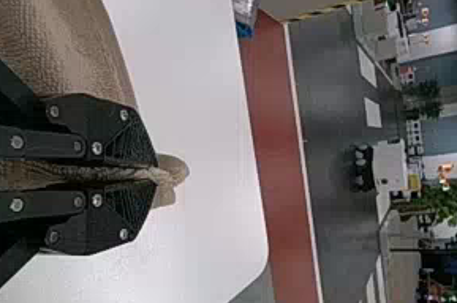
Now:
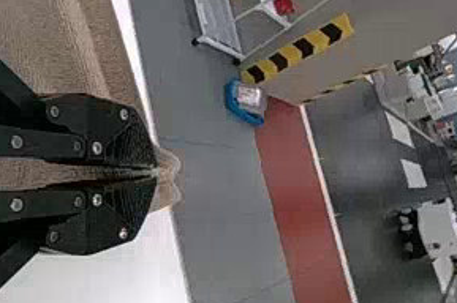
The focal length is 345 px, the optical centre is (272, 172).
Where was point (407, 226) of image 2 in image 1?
[361, 161]
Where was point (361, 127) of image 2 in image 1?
[335, 58]
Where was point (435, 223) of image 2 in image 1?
[387, 161]
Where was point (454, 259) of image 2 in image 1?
[392, 196]
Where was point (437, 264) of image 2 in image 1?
[379, 198]
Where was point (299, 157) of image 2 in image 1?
[278, 78]
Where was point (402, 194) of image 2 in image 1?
[360, 131]
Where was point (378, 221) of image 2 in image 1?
[337, 154]
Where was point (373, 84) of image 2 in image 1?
[351, 15]
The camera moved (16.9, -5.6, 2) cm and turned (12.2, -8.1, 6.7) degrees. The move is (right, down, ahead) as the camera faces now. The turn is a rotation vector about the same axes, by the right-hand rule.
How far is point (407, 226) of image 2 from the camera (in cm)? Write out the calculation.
In image 1: (361, 161)
Lens distortion: small
Without the rotation = (361, 161) rotated by (-12.2, 8.1, -6.7) degrees = (419, 222)
Disparity in x = 419 - 407 = 12 px
Pixels from centre = 419 - 272 = 147 px
Depth = (focal length * move right - pixels from centre * move ahead) / disparity = (345 * 16.9 - 147 * 2) / 12 = (5830.5 - 294) / 12 = 5536.5 / 12 = 461.4 cm
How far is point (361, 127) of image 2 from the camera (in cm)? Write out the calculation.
In image 1: (335, 58)
Lens distortion: small
Without the rotation = (335, 58) rotated by (-12.2, 8.1, -6.7) degrees = (373, 124)
Disparity in x = 373 - 361 = 12 px
Pixels from centre = 373 - 272 = 101 px
Depth = (focal length * move right - pixels from centre * move ahead) / disparity = (345 * 16.9 - 101 * 2) / 12 = (5830.5 - 202) / 12 = 5628.5 / 12 = 469.0 cm
